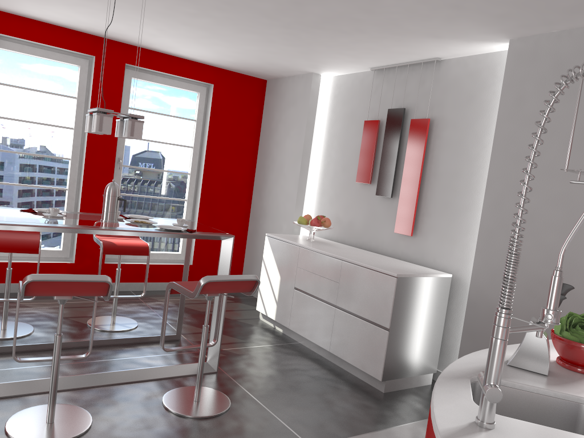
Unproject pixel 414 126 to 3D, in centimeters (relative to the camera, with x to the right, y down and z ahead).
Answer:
(105, -80, 436)

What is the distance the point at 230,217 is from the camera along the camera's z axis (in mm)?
6139

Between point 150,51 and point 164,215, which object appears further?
point 164,215

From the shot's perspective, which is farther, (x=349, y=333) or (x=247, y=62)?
(x=247, y=62)

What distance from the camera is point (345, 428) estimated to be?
3061 millimetres

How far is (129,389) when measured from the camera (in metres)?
3.18

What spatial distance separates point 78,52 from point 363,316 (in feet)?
12.2

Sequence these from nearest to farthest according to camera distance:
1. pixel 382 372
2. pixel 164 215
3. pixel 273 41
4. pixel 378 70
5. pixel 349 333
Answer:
pixel 382 372
pixel 349 333
pixel 273 41
pixel 378 70
pixel 164 215

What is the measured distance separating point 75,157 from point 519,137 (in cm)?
414

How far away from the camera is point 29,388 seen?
2.98 metres

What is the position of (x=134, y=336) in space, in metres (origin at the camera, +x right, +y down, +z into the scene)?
(-1.30, 0.96, 4.16)

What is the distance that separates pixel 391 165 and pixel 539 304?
1820 millimetres

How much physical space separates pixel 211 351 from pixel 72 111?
118 inches

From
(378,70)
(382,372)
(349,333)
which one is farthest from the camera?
(378,70)

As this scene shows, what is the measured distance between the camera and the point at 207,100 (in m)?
5.89

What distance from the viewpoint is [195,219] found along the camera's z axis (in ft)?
19.5

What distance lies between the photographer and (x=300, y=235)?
5.29m

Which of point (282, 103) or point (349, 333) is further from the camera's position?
point (282, 103)

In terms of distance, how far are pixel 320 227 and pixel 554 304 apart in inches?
141

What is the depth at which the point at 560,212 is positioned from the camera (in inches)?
123

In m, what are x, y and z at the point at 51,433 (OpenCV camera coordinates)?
(-1.22, 1.09, 2.56)

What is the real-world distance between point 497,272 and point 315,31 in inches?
88.1

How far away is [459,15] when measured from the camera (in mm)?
3168
